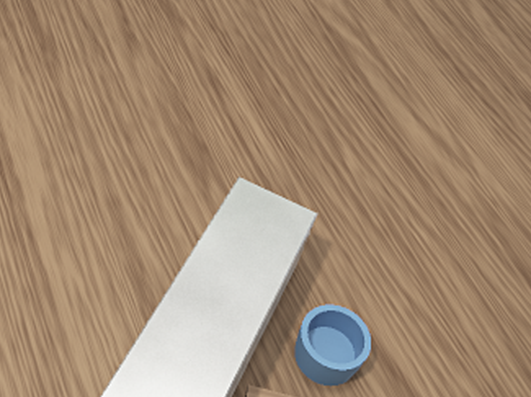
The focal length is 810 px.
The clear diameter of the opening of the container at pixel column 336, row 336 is 3 cm.
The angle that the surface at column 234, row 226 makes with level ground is 0°.
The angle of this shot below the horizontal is 49°.
